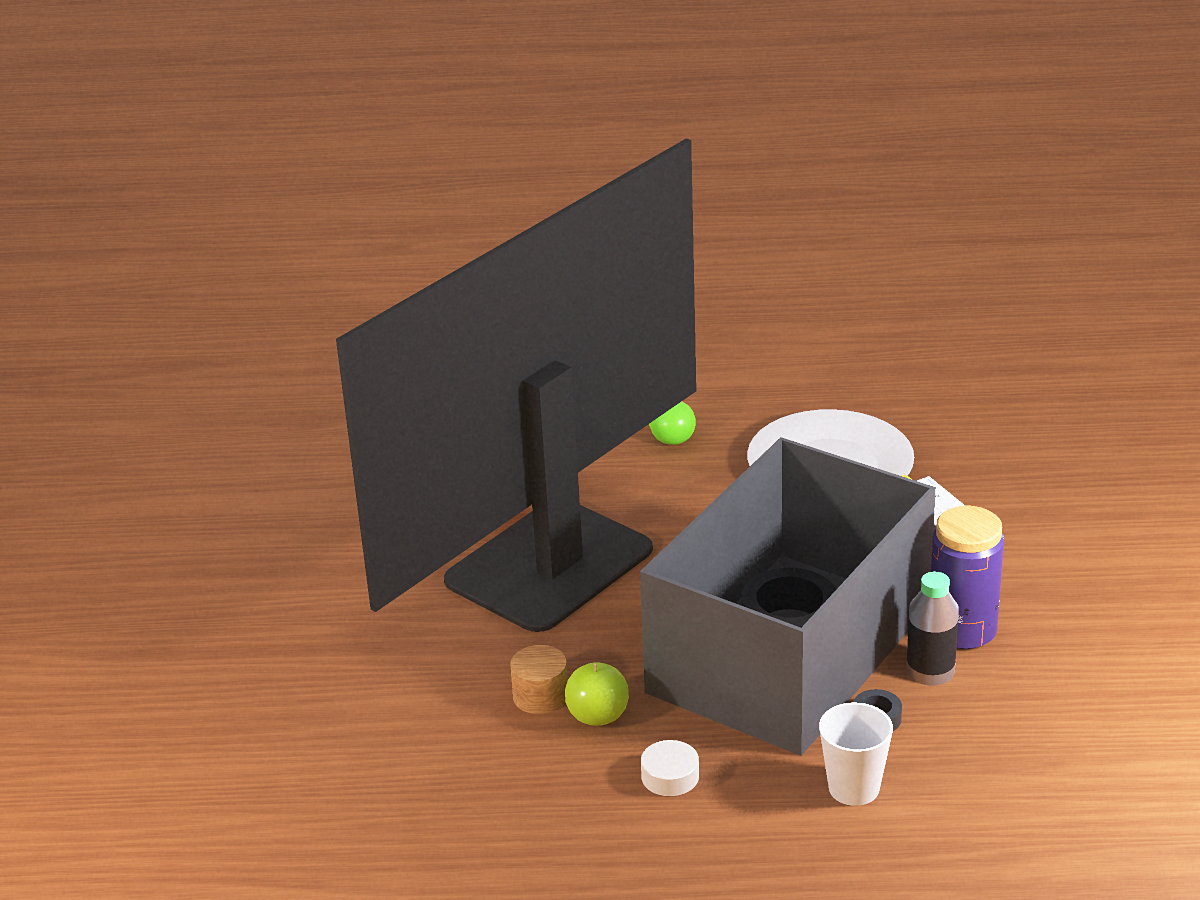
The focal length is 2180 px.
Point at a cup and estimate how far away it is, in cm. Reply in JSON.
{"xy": [855, 751], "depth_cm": 220.7}
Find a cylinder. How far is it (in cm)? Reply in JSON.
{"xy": [539, 679], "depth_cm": 237.9}
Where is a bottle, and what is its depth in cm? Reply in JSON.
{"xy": [932, 632], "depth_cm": 237.4}
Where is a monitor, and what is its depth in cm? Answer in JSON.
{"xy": [523, 399], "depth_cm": 246.7}
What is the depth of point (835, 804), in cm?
226.6
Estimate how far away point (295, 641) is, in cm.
252.8
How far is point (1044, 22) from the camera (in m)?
3.905
